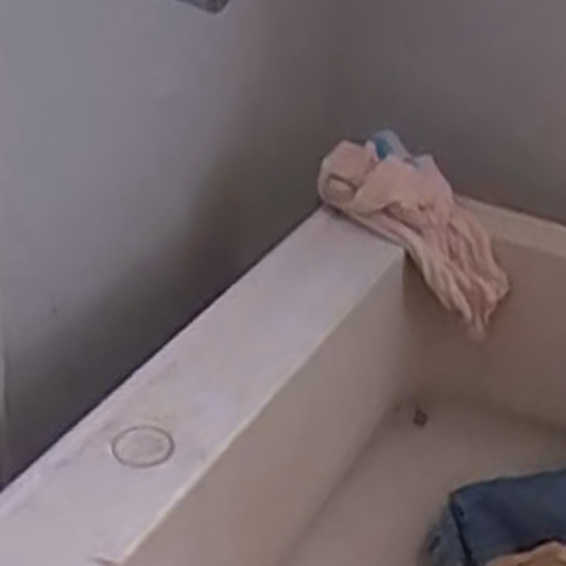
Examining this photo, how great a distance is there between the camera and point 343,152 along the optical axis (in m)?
0.896

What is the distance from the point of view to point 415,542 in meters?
0.885

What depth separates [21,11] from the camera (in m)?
0.599

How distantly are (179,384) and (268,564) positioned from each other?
0.524ft

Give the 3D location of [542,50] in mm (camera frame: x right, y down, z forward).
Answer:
(248, -222, 1091)

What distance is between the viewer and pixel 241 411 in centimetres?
69.6

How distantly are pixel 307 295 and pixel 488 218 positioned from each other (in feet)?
0.625

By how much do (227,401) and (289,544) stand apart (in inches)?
5.99

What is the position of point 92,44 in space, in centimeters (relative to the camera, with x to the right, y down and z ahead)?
(-11.2, -14.0, 67.7)

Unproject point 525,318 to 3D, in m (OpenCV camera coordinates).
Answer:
(0.200, 0.029, 0.944)

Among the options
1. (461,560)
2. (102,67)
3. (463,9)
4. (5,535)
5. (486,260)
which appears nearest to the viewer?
(5,535)

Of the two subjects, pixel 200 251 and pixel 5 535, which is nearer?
pixel 5 535

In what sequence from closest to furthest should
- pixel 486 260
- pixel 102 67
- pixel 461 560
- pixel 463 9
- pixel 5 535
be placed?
pixel 5 535
pixel 102 67
pixel 461 560
pixel 486 260
pixel 463 9

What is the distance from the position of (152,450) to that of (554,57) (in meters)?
0.646

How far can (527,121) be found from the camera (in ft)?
3.729

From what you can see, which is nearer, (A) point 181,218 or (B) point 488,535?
(B) point 488,535

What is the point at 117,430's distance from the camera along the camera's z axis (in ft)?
2.177

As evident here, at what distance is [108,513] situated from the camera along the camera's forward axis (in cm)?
61.3

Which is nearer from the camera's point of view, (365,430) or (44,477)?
(44,477)

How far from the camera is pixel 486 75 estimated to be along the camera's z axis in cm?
107.4

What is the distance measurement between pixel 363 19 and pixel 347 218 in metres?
0.169

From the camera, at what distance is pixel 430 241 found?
2.877ft

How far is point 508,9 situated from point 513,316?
0.297 m
